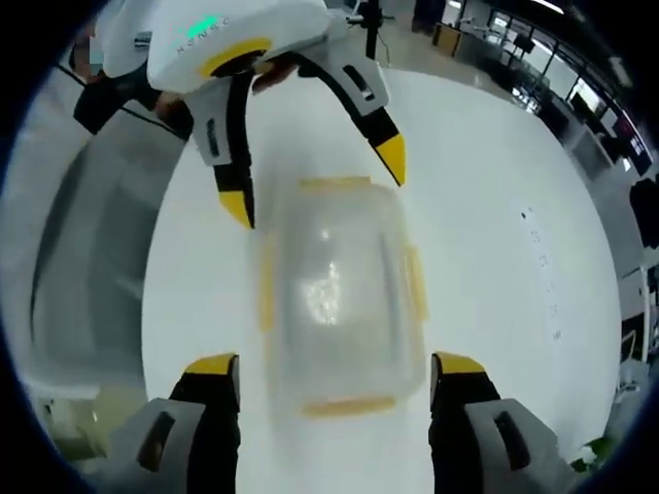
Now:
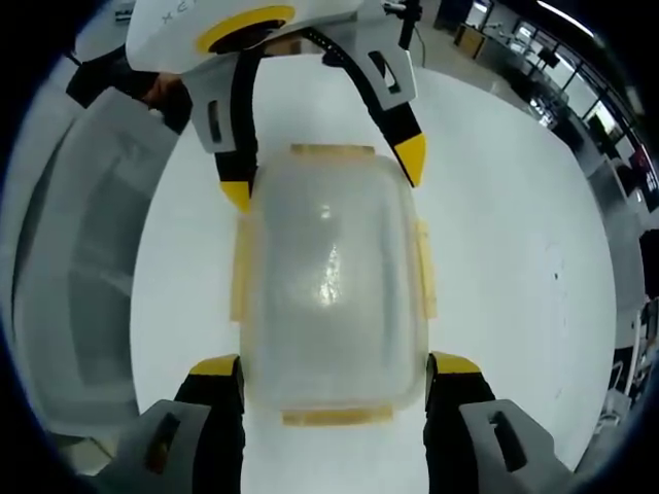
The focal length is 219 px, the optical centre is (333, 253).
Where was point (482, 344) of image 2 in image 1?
[447, 266]
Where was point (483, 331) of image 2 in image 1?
[446, 255]
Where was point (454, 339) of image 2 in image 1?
[416, 259]
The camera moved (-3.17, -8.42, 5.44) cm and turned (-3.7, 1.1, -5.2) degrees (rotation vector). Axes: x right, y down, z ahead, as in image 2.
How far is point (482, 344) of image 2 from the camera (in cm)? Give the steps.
Match in image 1: (447, 266)
Lens distortion: too large to triangulate
Depth ≈ 17.7 cm
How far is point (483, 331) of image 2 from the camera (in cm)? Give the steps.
Match in image 1: (446, 255)
Lens distortion: too large to triangulate
Depth ≈ 18.1 cm
